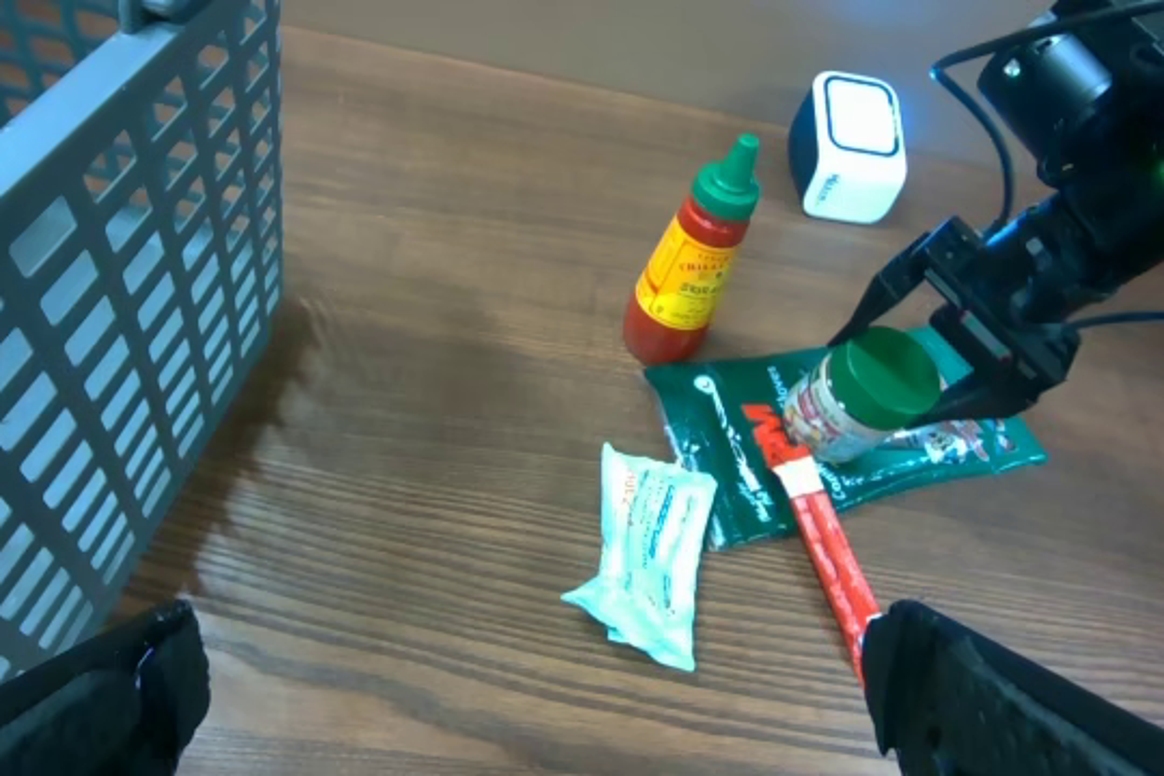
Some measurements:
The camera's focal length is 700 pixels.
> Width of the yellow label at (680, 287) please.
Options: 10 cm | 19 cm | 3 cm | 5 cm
5 cm
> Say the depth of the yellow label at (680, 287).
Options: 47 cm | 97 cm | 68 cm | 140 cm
47 cm
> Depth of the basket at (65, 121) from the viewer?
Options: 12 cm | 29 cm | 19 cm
19 cm
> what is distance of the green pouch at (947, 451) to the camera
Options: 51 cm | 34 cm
51 cm
